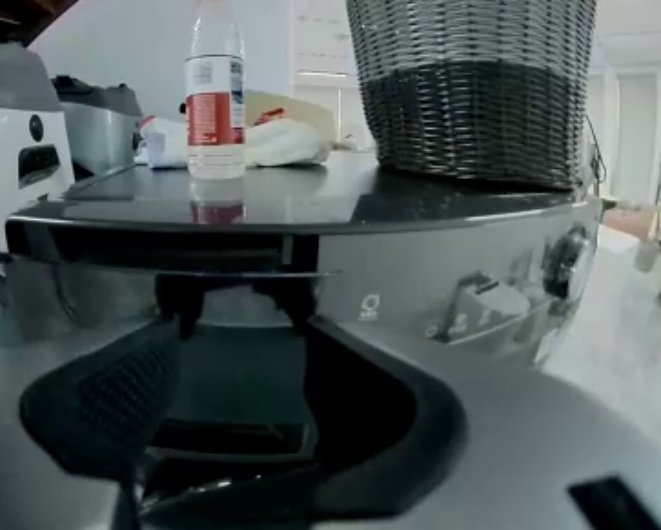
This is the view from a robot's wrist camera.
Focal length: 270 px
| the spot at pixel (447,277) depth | 7.7 inches |
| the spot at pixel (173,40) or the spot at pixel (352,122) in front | the spot at pixel (173,40) |
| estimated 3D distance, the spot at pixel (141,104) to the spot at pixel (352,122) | 187.5 inches |
